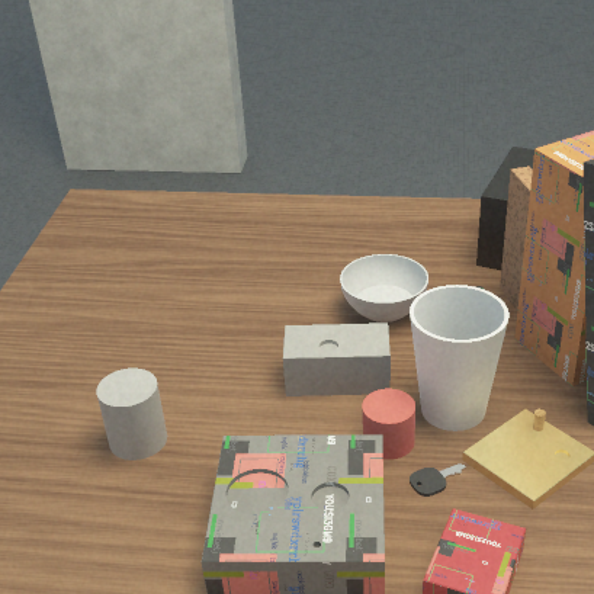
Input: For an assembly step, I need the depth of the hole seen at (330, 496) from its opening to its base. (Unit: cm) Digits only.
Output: 0.4
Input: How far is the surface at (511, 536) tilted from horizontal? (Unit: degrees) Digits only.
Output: 0
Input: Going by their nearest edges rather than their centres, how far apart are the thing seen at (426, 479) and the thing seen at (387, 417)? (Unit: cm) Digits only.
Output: 2.1
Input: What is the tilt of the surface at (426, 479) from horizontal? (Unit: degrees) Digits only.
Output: 1
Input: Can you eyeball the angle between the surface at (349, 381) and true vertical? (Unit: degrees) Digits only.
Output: 0
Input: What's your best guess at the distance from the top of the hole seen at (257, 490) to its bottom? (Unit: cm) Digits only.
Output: 0.4
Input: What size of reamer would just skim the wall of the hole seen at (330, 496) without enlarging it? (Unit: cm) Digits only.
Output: 2.6
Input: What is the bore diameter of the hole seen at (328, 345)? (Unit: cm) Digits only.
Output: 1.6
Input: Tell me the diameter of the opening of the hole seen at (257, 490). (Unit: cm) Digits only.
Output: 4.4
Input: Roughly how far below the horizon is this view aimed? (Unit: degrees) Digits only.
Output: 34
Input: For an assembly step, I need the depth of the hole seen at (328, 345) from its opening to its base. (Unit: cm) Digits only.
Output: 0.4
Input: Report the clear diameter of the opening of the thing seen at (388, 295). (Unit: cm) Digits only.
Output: 7.9
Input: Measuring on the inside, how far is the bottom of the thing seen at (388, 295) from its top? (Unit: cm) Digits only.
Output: 2.7
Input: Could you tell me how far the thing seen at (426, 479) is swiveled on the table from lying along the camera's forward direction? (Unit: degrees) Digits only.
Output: 68
